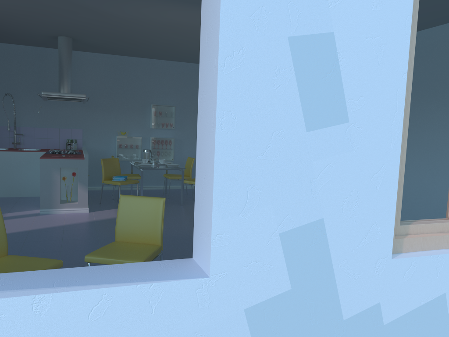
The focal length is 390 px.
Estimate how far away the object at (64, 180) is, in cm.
527.5
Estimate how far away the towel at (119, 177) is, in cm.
597.8
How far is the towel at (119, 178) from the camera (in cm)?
597.6
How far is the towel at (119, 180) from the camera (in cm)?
597.6
